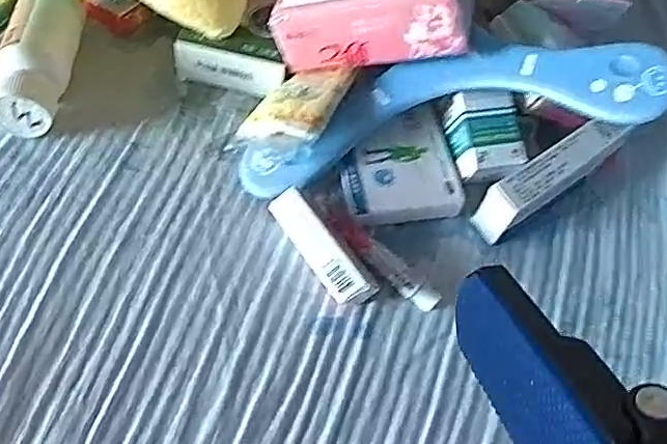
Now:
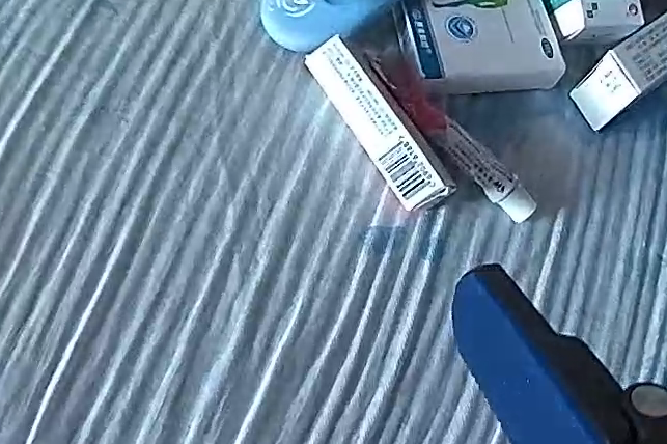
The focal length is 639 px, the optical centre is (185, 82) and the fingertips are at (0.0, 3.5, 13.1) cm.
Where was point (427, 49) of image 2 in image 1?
[358, 193]
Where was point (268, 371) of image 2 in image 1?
[247, 415]
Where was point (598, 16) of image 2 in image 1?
[487, 160]
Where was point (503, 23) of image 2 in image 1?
[416, 171]
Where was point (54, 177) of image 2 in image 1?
[95, 286]
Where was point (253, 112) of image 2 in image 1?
[235, 242]
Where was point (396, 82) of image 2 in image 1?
[336, 217]
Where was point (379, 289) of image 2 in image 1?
[324, 359]
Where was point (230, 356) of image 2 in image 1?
[221, 404]
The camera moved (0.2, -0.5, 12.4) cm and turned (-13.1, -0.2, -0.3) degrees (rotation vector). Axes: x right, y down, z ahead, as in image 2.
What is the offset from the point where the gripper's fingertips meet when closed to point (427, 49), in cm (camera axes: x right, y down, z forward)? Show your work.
In image 1: (358, 193)
Lens distortion: too large to triangulate
Depth by eye: about 26.7 cm
Right of the camera: about 10.7 cm
Down from the camera: about -1.5 cm
From the fingertips = (right, down, depth) - fingertips = (10.7, -1.5, 26.7) - (0.0, 3.5, 13.1) = (10.7, -5.0, 13.6) cm
Would closing now pinch that exact spot? no
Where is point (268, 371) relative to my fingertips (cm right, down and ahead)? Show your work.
In image 1: (247, 415)
Lens distortion: too large to triangulate
Depth by eye: about 23.1 cm
Right of the camera: about 3.2 cm
Down from the camera: about 11.3 cm
From the fingertips = (right, down, depth) - fingertips = (3.2, 11.3, 23.1) - (0.0, 3.5, 13.1) = (3.2, 7.8, 10.0) cm
Would closing now pinch that exact spot? no
